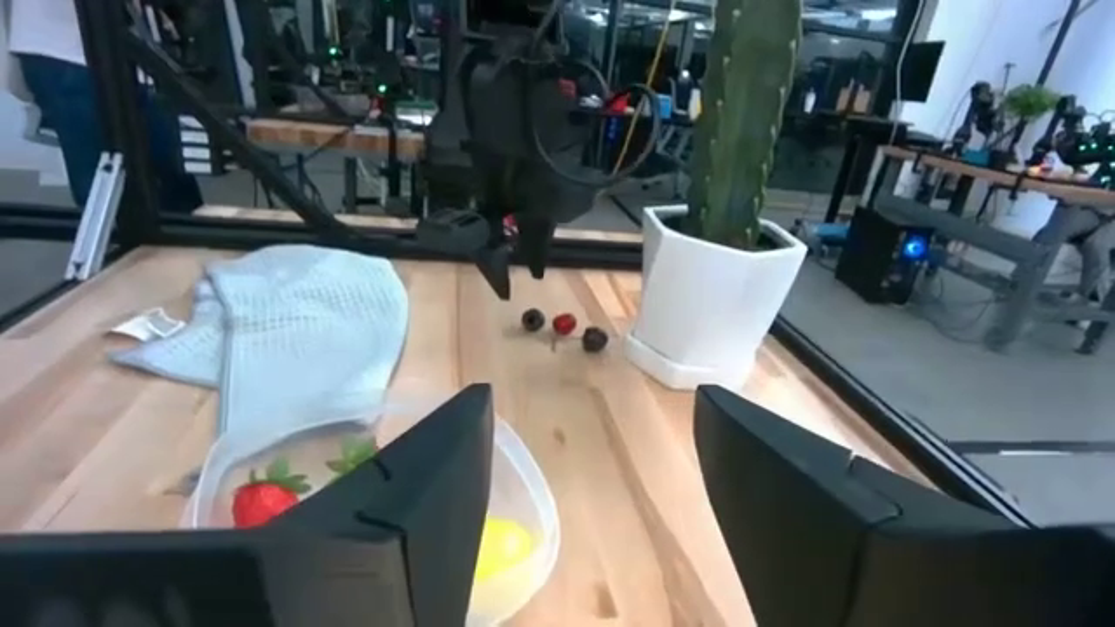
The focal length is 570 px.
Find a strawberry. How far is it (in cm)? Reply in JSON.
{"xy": [265, 497], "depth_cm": 28.9}
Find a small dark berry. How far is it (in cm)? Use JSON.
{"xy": [532, 316], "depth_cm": 55.9}
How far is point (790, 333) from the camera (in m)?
0.58
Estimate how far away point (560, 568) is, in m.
0.31
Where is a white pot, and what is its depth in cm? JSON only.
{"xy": [715, 286], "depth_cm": 44.4}
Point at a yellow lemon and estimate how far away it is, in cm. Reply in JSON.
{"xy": [506, 539], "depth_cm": 25.1}
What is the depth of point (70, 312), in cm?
48.6
